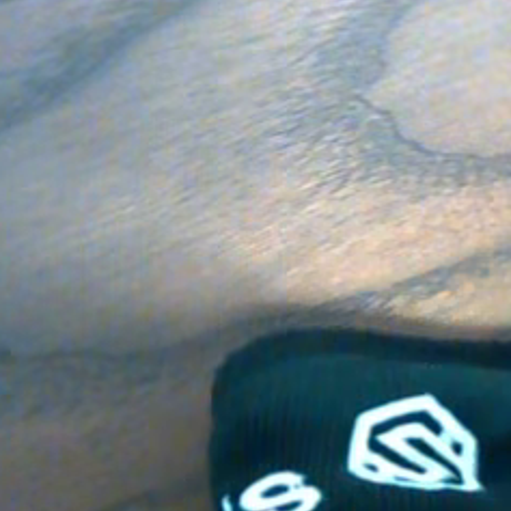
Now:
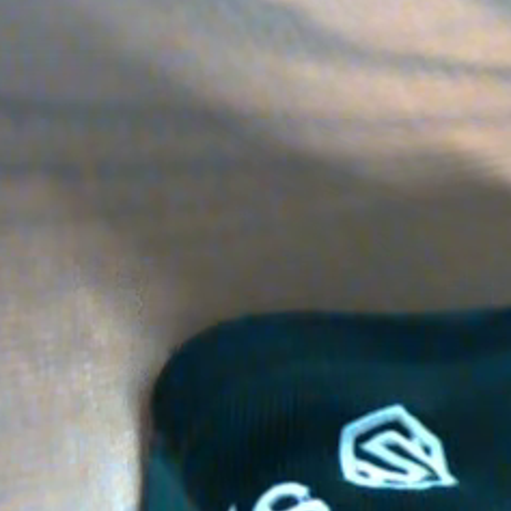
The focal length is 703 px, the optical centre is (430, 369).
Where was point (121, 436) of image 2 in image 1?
out of view
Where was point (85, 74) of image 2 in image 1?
out of view
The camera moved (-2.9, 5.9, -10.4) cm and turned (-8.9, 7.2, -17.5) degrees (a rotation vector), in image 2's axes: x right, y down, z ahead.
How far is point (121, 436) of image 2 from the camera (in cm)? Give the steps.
In image 1: out of view, so can't triangulate
Estimated depth ≈ 17.7 cm
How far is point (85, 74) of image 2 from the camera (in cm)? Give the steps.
In image 1: out of view, so can't triangulate
Estimated depth ≈ 17.3 cm
